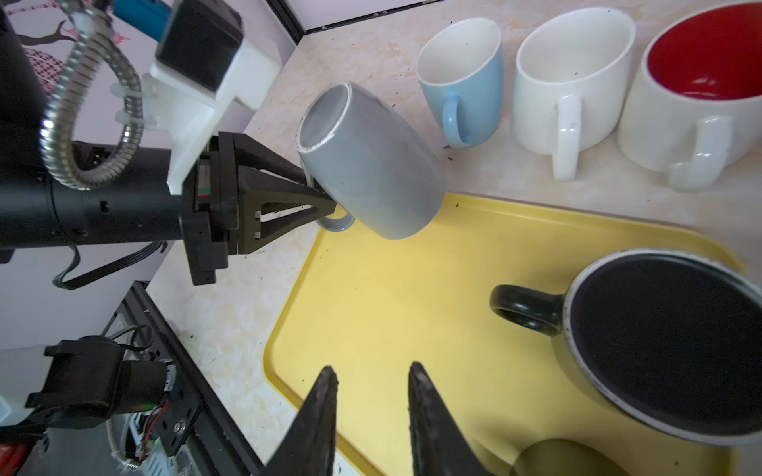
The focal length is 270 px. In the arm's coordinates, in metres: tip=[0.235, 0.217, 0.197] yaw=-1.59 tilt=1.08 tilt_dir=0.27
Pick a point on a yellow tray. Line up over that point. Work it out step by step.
Yellow tray: pixel (391, 308)
Where the gripper would land: (469, 396)
Gap right in the picture ≈ -0.071 m
Gap up in the picture ≈ 0.080 m
Picture right, in the arm's axes = (cos(yaw), sin(yaw)) = (cos(-1.59), sin(-1.59)) = (-0.019, -1.000)
Picture up, in the arm's axes = (-sin(yaw), cos(yaw)) = (1.000, -0.019)
Move = gap right × picture right + gap up × picture up = -0.071 × (-0.019, -1.000) + 0.080 × (1.000, -0.019) = (0.081, 0.069) m
Target = tip + move = (0.235, 0.217) + (0.081, 0.069) = (0.316, 0.286) m
Length of the move = √(0.081² + 0.069²) = 0.106 m
Lined up already (within 0.02 m)? 0.106 ≥ 0.02, so no
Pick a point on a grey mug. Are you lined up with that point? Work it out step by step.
Grey mug: pixel (372, 173)
Where the gripper would land: (469, 396)
Gap right in the picture ≈ -0.015 m
Gap up in the picture ≈ 0.118 m
Picture right, in the arm's axes = (cos(yaw), sin(yaw)) = (cos(-1.59), sin(-1.59)) = (-0.019, -1.000)
Picture up, in the arm's axes = (-sin(yaw), cos(yaw)) = (1.000, -0.019)
Move = gap right × picture right + gap up × picture up = -0.015 × (-0.019, -1.000) + 0.118 × (1.000, -0.019) = (0.118, 0.013) m
Target = tip + move = (0.235, 0.217) + (0.118, 0.013) = (0.353, 0.230) m
Length of the move = √(0.118² + 0.013²) = 0.119 m
Lined up (within 0.02 m)? 0.119 ≥ 0.02, so no
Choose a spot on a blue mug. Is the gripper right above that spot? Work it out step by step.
Blue mug: pixel (465, 82)
Where the gripper would land: (469, 396)
Gap right in the picture ≈ 0.057 m
Gap up in the picture ≈ 0.229 m
Picture right, in the arm's axes = (cos(yaw), sin(yaw)) = (cos(-1.59), sin(-1.59)) = (-0.019, -1.000)
Picture up, in the arm's axes = (-sin(yaw), cos(yaw)) = (1.000, -0.019)
Move = gap right × picture right + gap up × picture up = 0.057 × (-0.019, -1.000) + 0.229 × (1.000, -0.019) = (0.228, -0.061) m
Target = tip + move = (0.235, 0.217) + (0.228, -0.061) = (0.463, 0.156) m
Length of the move = √(0.228² + (-0.061)²) = 0.236 m
Lined up (within 0.02 m)? 0.236 ≥ 0.02, so no
